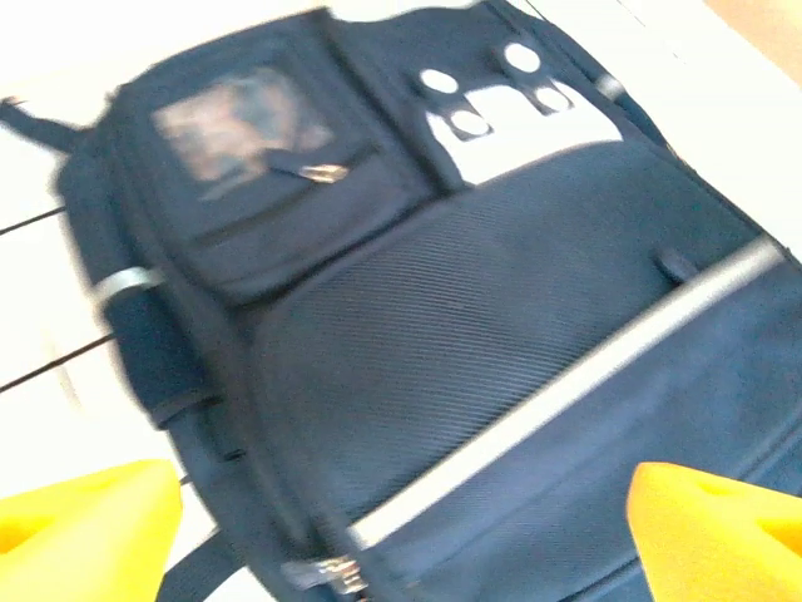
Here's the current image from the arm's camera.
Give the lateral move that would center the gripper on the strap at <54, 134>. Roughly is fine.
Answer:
Left 25 centimetres
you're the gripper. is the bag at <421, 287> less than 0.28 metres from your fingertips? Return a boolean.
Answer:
True
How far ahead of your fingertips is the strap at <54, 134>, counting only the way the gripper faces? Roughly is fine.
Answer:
29 centimetres
